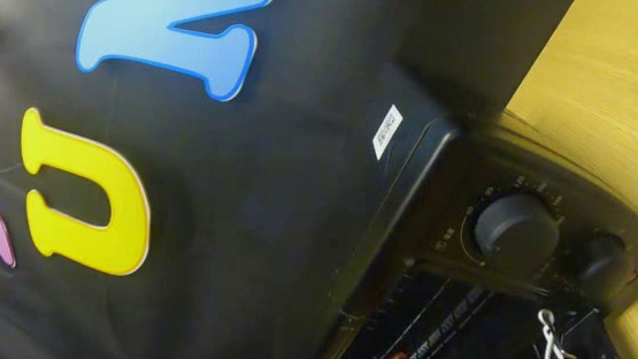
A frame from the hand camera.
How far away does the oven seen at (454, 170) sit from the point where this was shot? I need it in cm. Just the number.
12.4
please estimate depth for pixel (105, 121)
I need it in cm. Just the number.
45.5
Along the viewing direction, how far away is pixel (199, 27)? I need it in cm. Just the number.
39.7
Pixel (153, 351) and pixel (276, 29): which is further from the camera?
pixel (153, 351)
